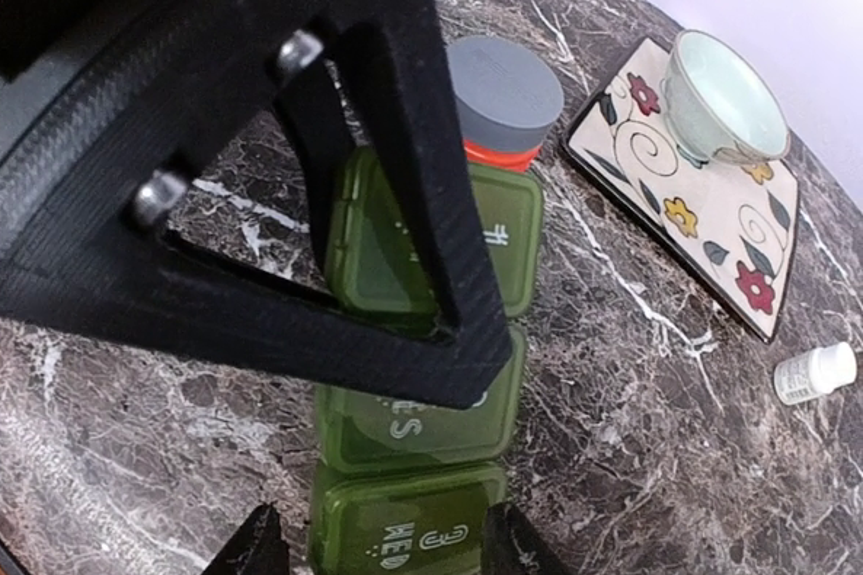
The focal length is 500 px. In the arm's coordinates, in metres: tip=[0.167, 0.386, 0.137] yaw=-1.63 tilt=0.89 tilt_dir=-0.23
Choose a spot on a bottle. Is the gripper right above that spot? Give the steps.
Bottle: pixel (809, 376)
Where the gripper would land: (385, 527)
Offset right in the picture ~ 0.311 m
Offset up in the picture ~ 0.046 m
Picture right, in the arm's axes = (cos(yaw), sin(yaw)) = (cos(-1.63), sin(-1.63)) = (-0.059, -0.998)
Picture up, in the arm's axes = (-sin(yaw), cos(yaw)) = (0.998, -0.059)
Move = offset right * picture right + offset up * picture up = 0.311 * (-0.059, -0.998) + 0.046 * (0.998, -0.059) = (0.028, -0.313) m
Goal = tip + move = (0.167, 0.386) + (0.028, -0.313) = (0.195, 0.073) m
Distance to move = sqrt(0.028**2 + (-0.313)**2) = 0.314 m
Lined up (within 0.02 m)? 0.314 >= 0.02, so no
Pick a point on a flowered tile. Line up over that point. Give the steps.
Flowered tile: pixel (722, 216)
Where the gripper would land: (385, 527)
Offset right in the picture ~ 0.284 m
Offset up in the picture ~ 0.178 m
Picture right, in the arm's axes = (cos(yaw), sin(yaw)) = (cos(-1.63), sin(-1.63)) = (-0.059, -0.998)
Picture up, in the arm's axes = (-sin(yaw), cos(yaw)) = (0.998, -0.059)
Move = offset right * picture right + offset up * picture up = 0.284 * (-0.059, -0.998) + 0.178 * (0.998, -0.059) = (0.161, -0.294) m
Goal = tip + move = (0.167, 0.386) + (0.161, -0.294) = (0.328, 0.092) m
Distance to move = sqrt(0.161**2 + (-0.294)**2) = 0.335 m
Already lined up (within 0.02 m)? 0.335 >= 0.02, so no
